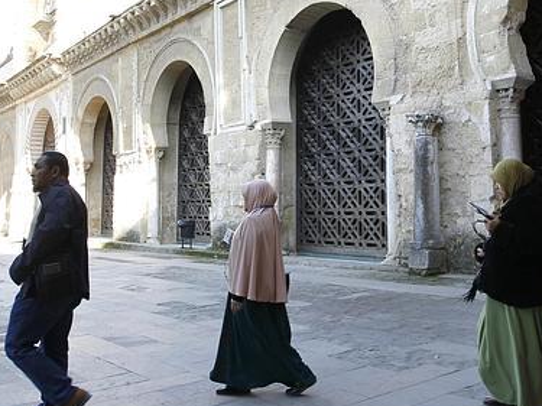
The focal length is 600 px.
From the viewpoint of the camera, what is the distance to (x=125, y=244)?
56.6ft

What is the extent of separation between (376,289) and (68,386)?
16.5ft

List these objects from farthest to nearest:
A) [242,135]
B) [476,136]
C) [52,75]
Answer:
[52,75] → [242,135] → [476,136]

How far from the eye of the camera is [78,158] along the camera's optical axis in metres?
20.4

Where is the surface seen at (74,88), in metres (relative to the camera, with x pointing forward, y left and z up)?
(20.62, 6.56, 3.86)

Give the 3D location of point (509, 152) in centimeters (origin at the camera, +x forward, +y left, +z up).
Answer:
(765, -317, 67)

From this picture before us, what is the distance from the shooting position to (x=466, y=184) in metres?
8.16

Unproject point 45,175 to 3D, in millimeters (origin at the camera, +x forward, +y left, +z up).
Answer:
(3257, 1177, 148)

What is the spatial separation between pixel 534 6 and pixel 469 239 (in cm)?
350

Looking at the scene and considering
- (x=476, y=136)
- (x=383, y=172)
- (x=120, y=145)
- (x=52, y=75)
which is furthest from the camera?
(x=52, y=75)

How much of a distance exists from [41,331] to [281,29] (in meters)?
9.45

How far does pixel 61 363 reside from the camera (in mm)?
3347

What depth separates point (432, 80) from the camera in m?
8.57

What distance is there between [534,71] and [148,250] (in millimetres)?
10843

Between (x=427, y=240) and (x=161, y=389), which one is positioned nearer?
(x=161, y=389)

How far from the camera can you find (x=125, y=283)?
9.39 metres

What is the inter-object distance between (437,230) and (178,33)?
9.28 metres

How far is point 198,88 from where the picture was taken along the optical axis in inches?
626

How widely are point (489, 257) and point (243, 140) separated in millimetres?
9713

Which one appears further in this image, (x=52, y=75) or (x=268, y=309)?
(x=52, y=75)

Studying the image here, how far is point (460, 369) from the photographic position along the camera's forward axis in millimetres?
3877

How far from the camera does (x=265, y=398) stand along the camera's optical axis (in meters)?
3.56

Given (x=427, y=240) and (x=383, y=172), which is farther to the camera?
(x=383, y=172)
